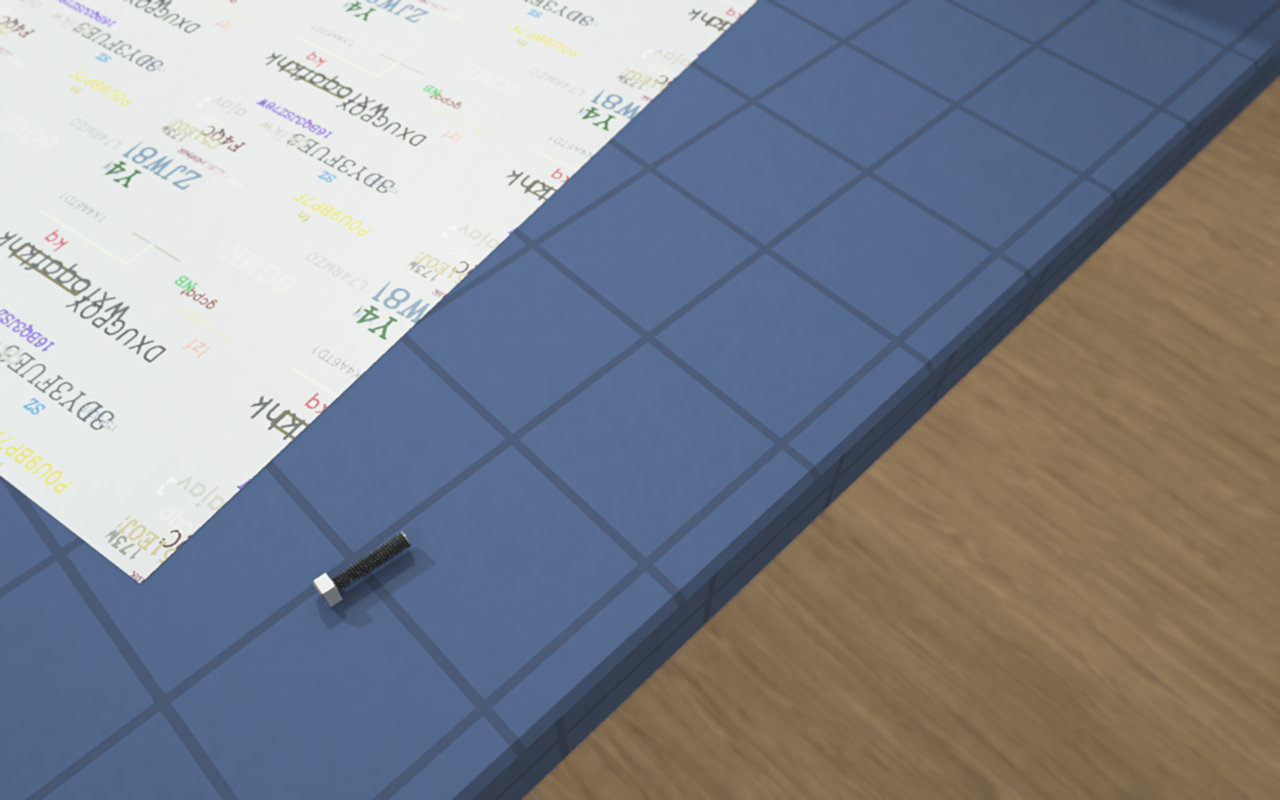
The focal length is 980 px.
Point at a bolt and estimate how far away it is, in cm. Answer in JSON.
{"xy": [359, 569], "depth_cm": 19.8}
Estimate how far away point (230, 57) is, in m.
0.30
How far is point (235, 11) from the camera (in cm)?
31.6
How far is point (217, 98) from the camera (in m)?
0.29
